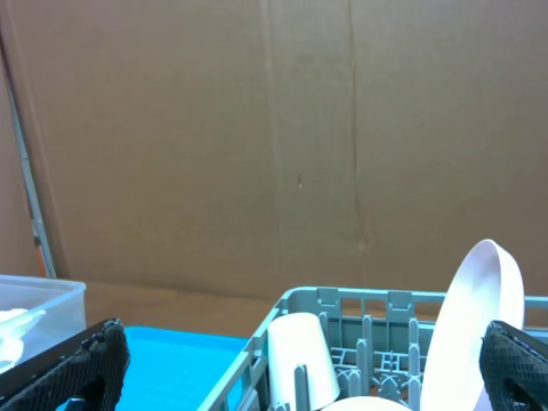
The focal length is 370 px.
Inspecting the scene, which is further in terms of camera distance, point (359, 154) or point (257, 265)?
point (257, 265)

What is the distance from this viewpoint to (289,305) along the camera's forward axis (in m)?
0.48

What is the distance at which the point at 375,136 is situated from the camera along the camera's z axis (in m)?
0.57

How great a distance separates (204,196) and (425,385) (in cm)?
51.4

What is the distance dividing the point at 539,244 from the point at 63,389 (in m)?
0.60

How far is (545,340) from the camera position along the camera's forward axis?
0.39m

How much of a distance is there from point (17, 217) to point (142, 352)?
68.1 centimetres

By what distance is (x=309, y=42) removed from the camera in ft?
1.91

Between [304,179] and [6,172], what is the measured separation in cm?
82.1

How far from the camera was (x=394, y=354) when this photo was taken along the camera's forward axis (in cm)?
46.0

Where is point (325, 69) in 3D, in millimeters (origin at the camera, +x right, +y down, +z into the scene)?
(83, -216, 580)

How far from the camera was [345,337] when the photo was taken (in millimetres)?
491

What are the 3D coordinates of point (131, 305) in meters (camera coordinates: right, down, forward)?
(-0.282, 0.199, 0.762)

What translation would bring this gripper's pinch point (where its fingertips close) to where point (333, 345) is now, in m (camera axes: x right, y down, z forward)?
(0.075, 0.156, 0.405)

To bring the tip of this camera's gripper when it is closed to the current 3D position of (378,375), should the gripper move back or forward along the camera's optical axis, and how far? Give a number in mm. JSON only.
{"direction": "forward", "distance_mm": 341}

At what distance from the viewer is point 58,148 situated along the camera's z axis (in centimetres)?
91.0

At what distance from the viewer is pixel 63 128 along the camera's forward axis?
2.911 feet

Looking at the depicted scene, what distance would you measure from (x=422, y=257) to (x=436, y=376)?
24.6 centimetres

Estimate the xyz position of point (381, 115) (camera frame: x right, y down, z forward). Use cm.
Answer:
(16.7, -13.8, 55.9)

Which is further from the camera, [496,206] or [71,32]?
[71,32]

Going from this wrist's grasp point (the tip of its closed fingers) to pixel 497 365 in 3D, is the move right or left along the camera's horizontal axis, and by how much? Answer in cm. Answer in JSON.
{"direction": "right", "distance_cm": 4.6}

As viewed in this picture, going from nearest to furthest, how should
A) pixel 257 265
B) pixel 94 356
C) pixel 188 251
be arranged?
pixel 94 356 < pixel 257 265 < pixel 188 251

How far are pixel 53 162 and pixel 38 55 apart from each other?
0.798ft

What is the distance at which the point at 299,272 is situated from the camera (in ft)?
2.24

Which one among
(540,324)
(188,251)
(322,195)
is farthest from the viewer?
(188,251)

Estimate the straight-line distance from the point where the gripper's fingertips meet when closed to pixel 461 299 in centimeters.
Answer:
34.2

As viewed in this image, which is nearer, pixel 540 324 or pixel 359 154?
pixel 540 324
